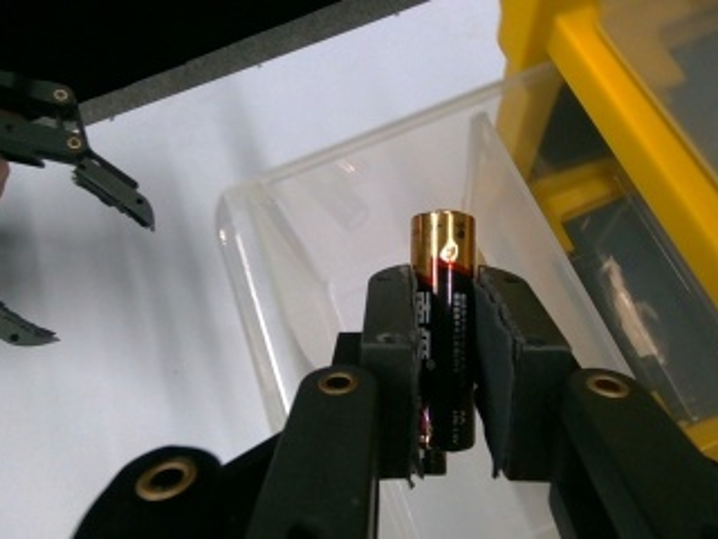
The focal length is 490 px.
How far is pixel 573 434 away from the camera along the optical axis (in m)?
0.062

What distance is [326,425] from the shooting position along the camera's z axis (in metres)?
0.061

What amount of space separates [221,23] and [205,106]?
0.790 metres

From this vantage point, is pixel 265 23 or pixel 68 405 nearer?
pixel 68 405

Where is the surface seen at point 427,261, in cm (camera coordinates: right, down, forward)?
(1.5, -0.2, 10.5)

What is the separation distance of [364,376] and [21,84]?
0.781 ft

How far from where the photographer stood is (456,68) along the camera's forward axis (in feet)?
1.276

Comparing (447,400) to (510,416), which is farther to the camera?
(447,400)

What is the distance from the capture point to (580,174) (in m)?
0.201

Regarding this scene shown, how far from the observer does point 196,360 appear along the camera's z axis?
325mm

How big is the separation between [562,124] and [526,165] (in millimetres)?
21

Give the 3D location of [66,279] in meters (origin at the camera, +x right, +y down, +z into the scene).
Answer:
(-0.206, 0.007, 0.359)

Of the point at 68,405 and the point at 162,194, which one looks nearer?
the point at 68,405

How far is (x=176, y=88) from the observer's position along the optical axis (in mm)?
1111

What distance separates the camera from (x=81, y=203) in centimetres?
38.2

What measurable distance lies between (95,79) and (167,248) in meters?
0.914

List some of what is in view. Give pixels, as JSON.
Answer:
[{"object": "pulled-out clear plastic drawer", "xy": [288, 259]}]

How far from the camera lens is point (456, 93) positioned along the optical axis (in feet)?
1.246
